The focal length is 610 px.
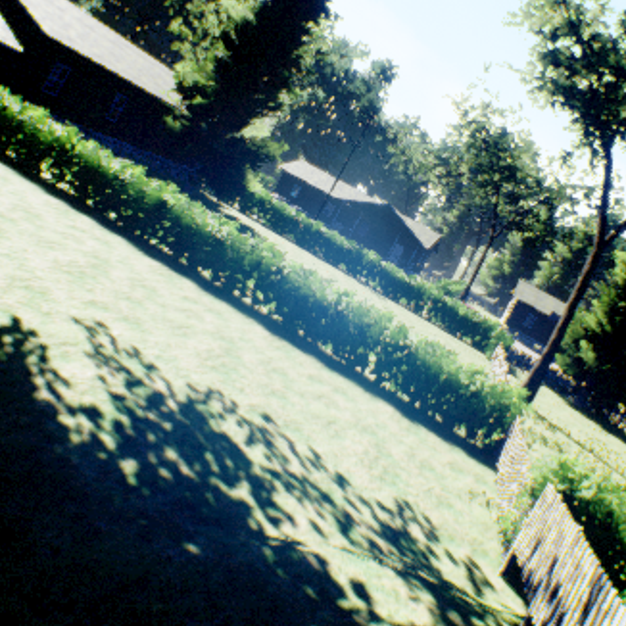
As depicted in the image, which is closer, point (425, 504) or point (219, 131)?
point (425, 504)

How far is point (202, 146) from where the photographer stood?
1472 inches

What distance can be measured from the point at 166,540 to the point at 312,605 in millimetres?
1655

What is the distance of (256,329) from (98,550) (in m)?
11.5

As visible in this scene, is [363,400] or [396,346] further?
[396,346]

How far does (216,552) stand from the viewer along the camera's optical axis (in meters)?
7.04

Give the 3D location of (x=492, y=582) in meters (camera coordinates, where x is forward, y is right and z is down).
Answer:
(10.53, 2.95, 4.29)

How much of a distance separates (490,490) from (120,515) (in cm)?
1018

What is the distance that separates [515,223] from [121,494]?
56.0 m

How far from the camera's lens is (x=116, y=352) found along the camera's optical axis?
1140 centimetres

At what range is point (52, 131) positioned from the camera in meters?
21.1

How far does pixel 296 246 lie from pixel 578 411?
2129cm

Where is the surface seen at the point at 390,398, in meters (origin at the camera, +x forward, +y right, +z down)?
(18.10, 2.29, 2.36)

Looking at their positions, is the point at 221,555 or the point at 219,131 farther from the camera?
the point at 219,131

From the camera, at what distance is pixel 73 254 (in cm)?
1538

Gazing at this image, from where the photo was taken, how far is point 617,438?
35.7 metres

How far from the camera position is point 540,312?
2848 inches

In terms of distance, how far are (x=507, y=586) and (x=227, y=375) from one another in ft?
21.0

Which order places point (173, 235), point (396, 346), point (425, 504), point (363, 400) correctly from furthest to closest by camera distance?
point (173, 235) → point (396, 346) → point (363, 400) → point (425, 504)

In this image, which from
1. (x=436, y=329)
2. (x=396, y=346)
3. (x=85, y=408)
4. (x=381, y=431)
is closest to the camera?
(x=85, y=408)

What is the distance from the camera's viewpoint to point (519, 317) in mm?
73071

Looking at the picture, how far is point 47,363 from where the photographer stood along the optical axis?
975 cm

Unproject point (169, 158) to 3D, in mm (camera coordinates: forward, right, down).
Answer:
(42097, -9778, -10767)
